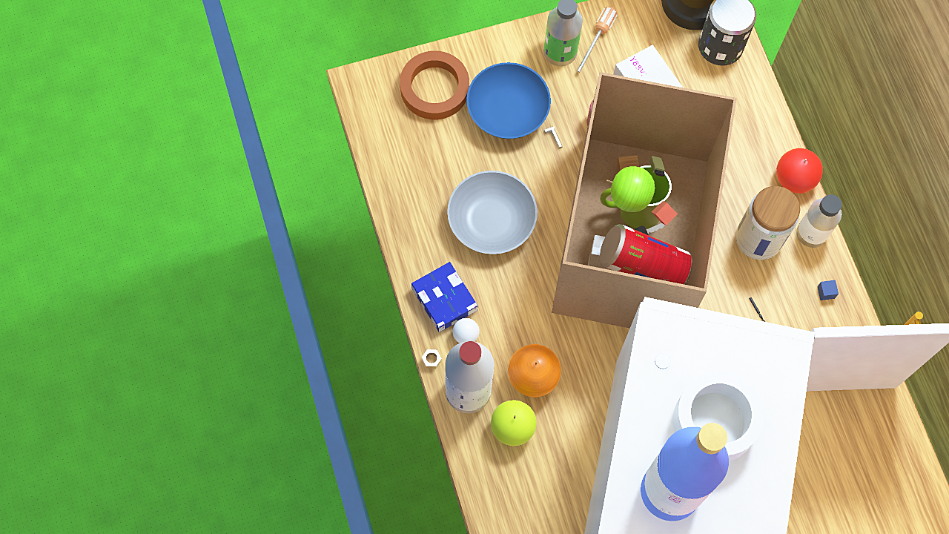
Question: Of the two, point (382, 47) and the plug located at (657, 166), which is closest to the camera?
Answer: The plug located at (657, 166)

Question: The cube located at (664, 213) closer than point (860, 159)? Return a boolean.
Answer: True

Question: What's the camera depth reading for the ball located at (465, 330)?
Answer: 2.09 metres

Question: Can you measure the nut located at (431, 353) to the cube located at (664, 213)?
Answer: 0.40 metres

